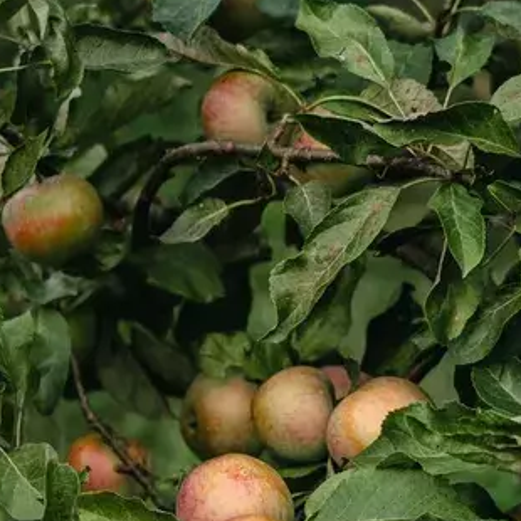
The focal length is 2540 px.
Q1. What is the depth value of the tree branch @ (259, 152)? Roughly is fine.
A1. 5 ft

